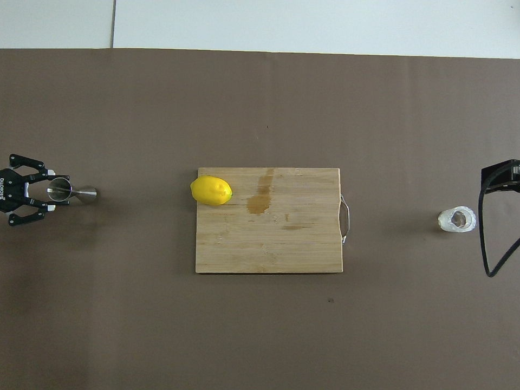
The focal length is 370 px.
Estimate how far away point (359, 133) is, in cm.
90.3
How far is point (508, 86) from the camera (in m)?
0.930
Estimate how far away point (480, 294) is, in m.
0.854
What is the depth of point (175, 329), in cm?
83.3
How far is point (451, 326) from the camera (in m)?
0.846
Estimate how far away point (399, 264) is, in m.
0.861
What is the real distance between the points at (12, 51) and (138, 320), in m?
0.736
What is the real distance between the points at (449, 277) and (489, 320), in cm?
13.3
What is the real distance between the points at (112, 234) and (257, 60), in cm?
54.7
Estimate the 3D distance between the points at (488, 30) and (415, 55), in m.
0.206
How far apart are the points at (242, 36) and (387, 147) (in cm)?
45.6
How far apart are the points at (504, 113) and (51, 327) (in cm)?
118.0
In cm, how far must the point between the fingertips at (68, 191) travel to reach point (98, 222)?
11.7
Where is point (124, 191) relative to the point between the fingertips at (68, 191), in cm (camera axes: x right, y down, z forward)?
7.3, -0.1, 11.4
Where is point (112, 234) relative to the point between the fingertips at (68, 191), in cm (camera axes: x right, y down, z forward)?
5.5, 9.9, 9.0
